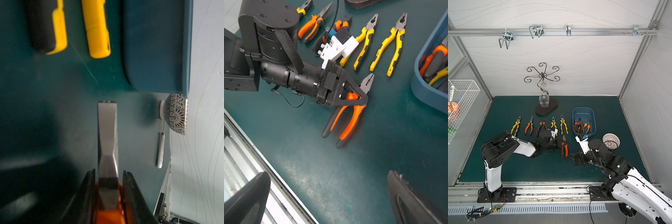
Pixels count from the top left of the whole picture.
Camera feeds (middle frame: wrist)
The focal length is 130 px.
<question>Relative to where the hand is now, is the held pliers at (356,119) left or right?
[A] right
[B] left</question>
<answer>[A]</answer>
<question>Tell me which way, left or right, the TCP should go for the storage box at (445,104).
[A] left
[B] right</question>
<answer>[B]</answer>
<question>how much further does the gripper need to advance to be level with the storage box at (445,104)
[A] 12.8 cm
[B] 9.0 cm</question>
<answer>[A]</answer>
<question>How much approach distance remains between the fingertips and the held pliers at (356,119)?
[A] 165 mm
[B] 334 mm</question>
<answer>[A]</answer>
